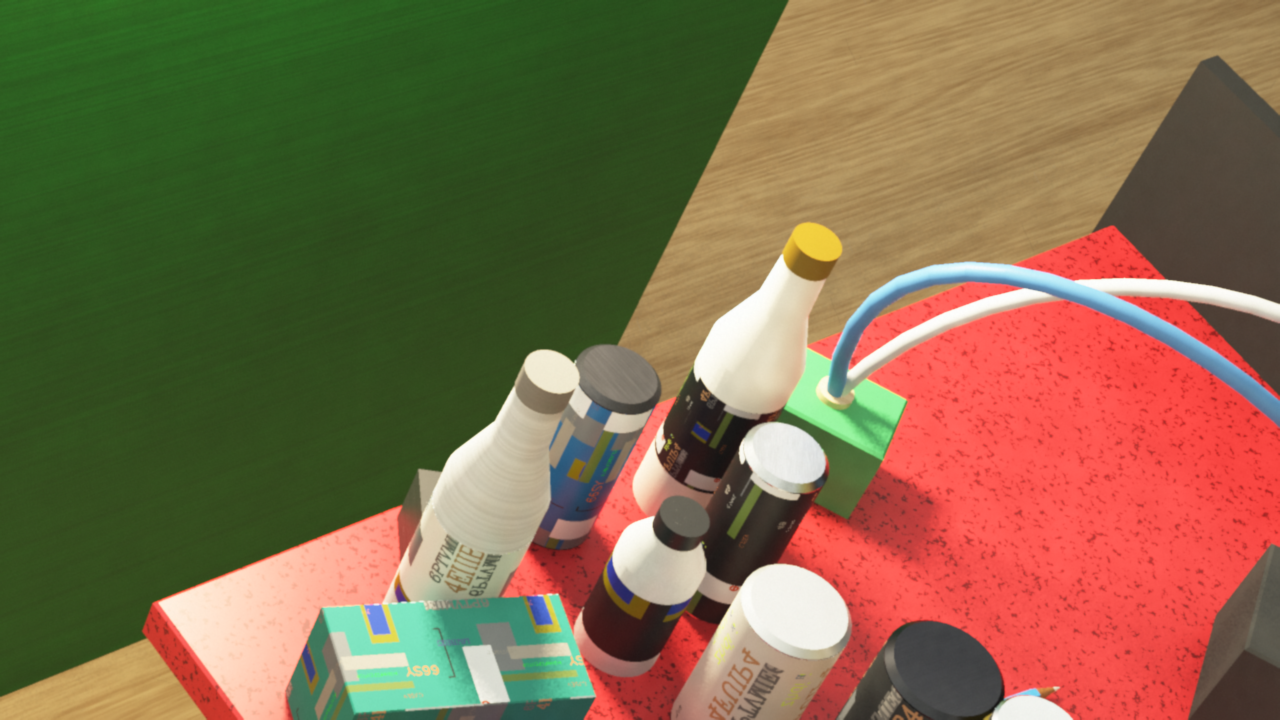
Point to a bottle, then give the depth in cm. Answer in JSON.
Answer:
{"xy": [644, 589], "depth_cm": 167.2}

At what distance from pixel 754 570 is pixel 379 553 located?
22.0cm

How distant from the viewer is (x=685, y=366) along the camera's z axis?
2.966 m

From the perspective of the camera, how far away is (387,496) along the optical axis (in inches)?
102.54

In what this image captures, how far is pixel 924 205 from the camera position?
3.273 metres

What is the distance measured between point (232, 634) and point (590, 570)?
0.235 metres

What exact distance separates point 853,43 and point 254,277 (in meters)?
1.393

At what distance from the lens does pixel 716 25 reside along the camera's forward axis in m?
2.348

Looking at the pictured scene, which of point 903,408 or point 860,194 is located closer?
point 903,408

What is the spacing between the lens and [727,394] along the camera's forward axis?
68.37 inches

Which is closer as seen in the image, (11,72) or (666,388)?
(11,72)

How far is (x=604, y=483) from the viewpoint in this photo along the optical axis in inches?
68.20

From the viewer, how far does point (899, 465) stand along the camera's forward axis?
1.929m

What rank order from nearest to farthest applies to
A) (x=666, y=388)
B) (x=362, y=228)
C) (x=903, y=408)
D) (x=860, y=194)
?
1. (x=903, y=408)
2. (x=362, y=228)
3. (x=666, y=388)
4. (x=860, y=194)

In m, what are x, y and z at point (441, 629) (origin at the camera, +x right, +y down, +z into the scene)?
(-0.107, 0.146, 1.600)

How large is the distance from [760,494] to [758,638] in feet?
0.342

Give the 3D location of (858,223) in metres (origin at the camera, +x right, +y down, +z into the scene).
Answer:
(0.237, -0.148, 3.213)

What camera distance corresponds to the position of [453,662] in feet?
5.207
